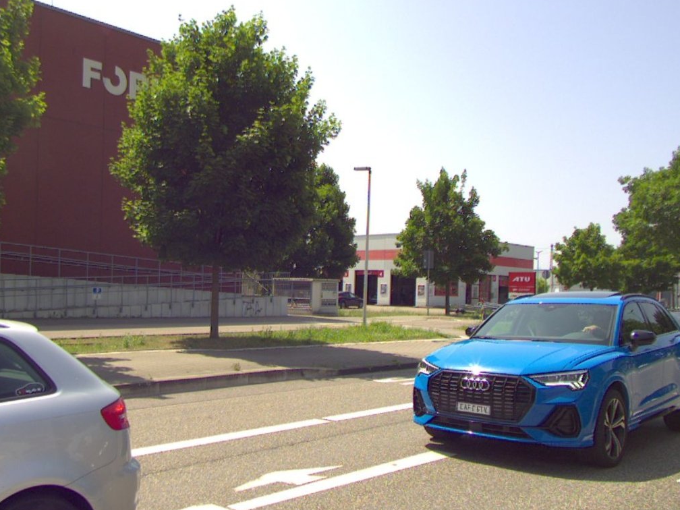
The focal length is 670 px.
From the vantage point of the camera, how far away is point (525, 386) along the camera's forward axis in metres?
6.37

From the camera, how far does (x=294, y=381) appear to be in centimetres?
1225

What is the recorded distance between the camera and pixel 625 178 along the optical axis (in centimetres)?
4178

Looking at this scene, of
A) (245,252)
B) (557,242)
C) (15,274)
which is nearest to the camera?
(245,252)

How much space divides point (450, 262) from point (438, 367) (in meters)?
35.1

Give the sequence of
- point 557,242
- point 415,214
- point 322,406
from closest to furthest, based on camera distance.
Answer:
point 322,406 → point 415,214 → point 557,242

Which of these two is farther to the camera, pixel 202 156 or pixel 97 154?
pixel 97 154

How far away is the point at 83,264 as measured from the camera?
26.8 m

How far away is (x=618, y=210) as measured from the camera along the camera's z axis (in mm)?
45866

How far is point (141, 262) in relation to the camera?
2897 centimetres

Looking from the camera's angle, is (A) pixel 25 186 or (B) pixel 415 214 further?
(B) pixel 415 214

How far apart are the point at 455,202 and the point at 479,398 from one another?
3561 centimetres

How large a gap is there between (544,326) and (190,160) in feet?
33.7

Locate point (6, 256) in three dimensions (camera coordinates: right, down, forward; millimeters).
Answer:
(-12786, -27, 24113)

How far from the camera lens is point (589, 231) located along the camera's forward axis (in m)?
60.1

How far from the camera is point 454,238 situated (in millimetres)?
40632

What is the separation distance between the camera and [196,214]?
16615 mm

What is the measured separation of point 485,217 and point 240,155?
2875 cm

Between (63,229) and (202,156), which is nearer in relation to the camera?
(202,156)

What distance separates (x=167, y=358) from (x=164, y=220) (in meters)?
4.32

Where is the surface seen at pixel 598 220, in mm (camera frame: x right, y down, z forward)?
(20773, -2612, 60190)

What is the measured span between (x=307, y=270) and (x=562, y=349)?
35321 mm

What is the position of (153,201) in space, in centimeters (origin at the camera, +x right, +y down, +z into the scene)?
(-456, -129, 1601)
